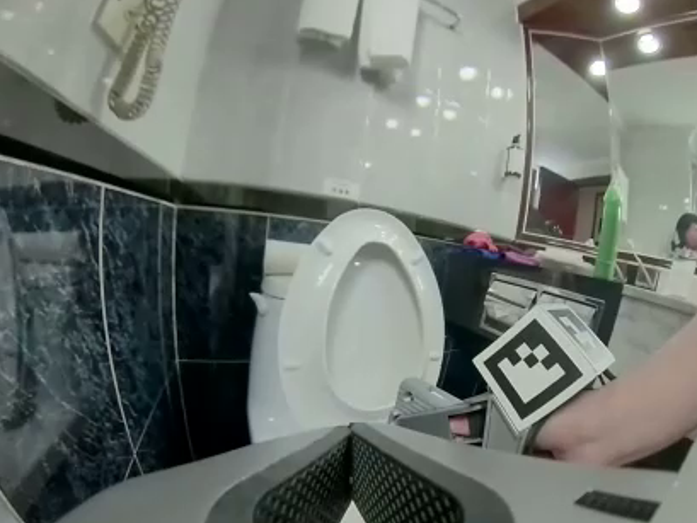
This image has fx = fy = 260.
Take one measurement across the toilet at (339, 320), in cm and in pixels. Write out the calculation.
True size ≈ 41.2 cm
Opposite edges: (254, 335), (440, 303)
Size in the image = sqrt((440 - 254)^2 + (335 - 303)^2) = 189 px
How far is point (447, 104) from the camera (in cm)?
69.4
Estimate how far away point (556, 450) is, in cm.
13.9
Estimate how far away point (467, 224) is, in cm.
82.8
